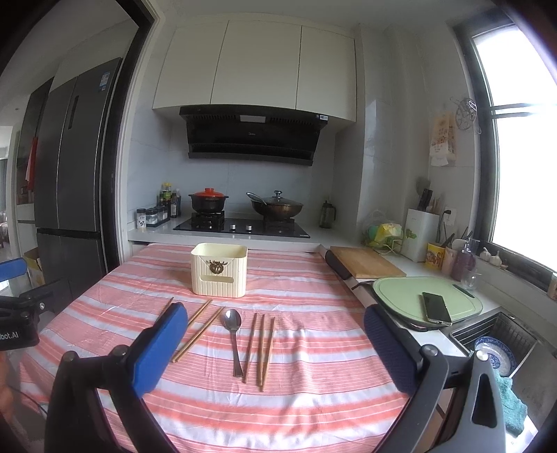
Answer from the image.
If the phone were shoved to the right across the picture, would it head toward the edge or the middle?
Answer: the edge
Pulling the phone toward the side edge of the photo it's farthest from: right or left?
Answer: left
